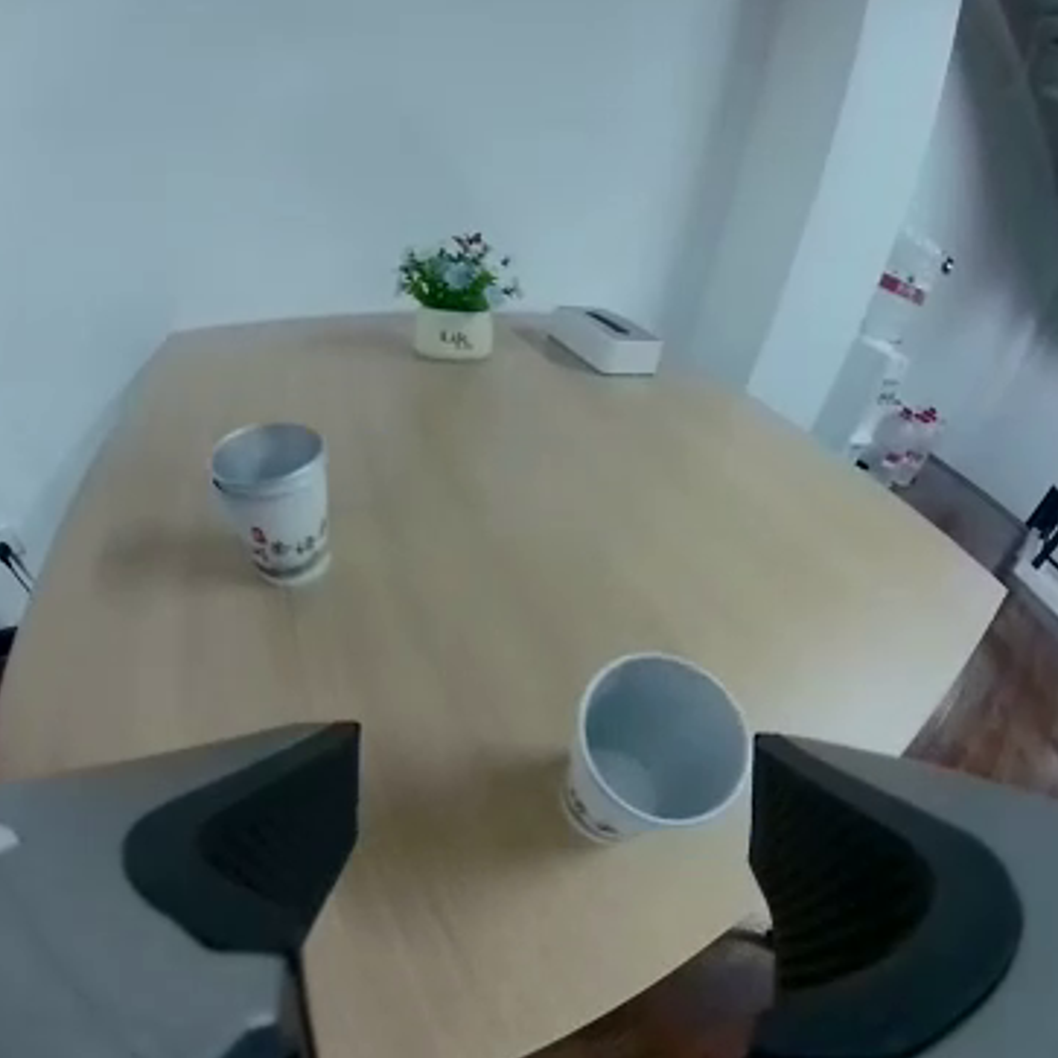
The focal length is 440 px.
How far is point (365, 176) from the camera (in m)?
0.625
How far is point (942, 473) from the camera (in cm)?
279.7
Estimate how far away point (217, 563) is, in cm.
29.1
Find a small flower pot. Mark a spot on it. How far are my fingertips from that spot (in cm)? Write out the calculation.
Where the fingertips would meet: pixel (514, 730), depth: about 10.7 cm
Small flower pot: pixel (444, 333), depth: about 61.4 cm
Forward = object depth - fingertip depth = 61.4 - 10.7 = 50.7 cm
Right of the fingertips: about -13.7 cm
Down from the fingertips: about -33.4 cm
Total distance = sqrt(forward^2 + right^2 + down^2) = sqrt(50.7^2 + (-13.7)^2 + (-33.4)^2) = 62.2 cm
